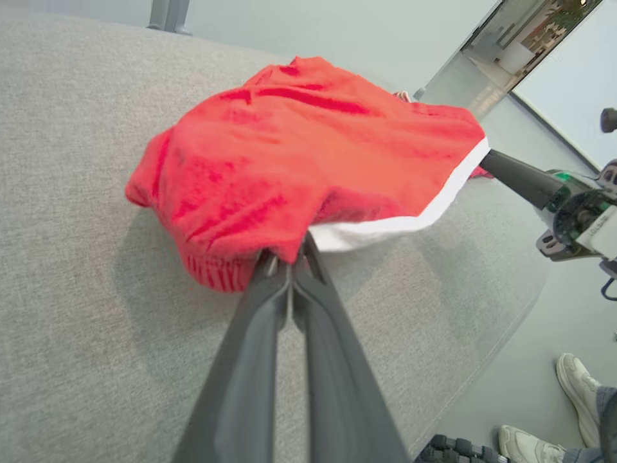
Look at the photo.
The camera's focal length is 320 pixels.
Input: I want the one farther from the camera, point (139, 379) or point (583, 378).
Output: point (583, 378)
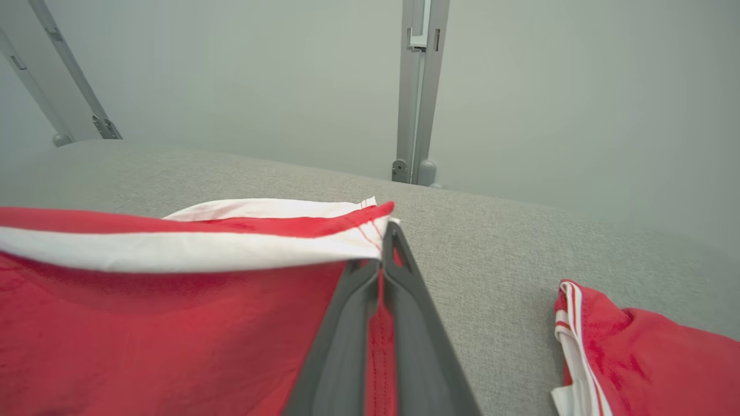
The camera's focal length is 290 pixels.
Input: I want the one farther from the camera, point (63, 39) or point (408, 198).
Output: point (63, 39)
